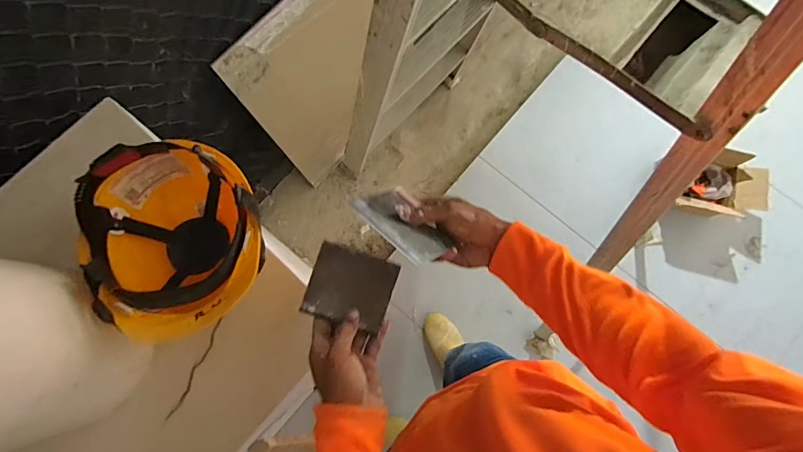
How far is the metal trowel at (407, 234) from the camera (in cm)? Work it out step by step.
Edge pixels: (371, 194), (436, 260)
Real size ≈ 11.0 cm
Apparent size = √((436 - 371)² + (260 - 194)²) = 93 px
Focal length ≈ 430 px
Depth = focal length · real size / apparent size = 430 · 11.0 / 93 = 50.9 cm
